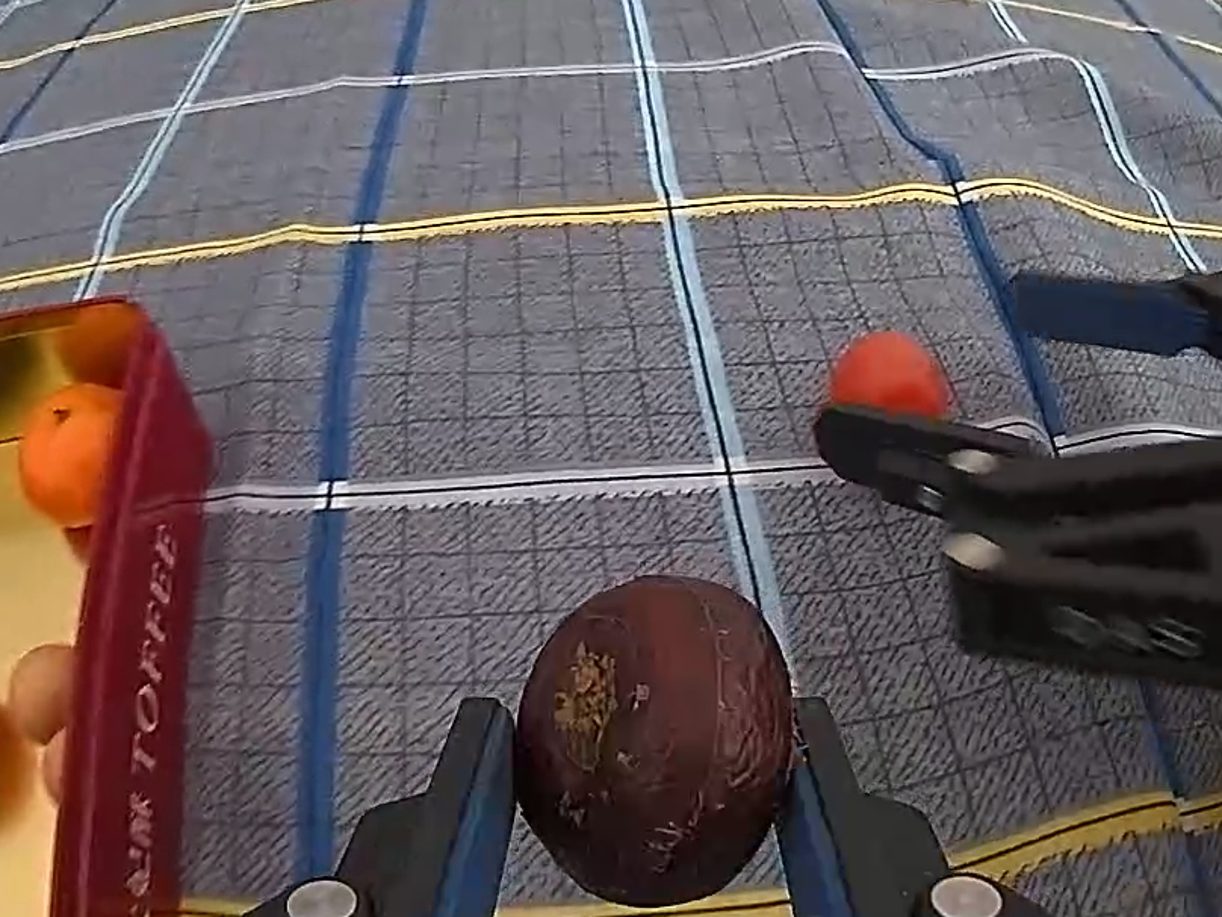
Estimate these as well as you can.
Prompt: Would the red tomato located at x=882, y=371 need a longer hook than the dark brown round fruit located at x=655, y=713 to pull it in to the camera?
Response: Yes.

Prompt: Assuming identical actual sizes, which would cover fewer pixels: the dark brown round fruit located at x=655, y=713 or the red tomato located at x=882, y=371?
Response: The red tomato.

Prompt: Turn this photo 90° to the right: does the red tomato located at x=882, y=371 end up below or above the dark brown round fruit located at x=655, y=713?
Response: Below.

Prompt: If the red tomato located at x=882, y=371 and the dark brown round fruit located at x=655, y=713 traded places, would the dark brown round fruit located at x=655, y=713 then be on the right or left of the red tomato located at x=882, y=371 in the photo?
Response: Right.

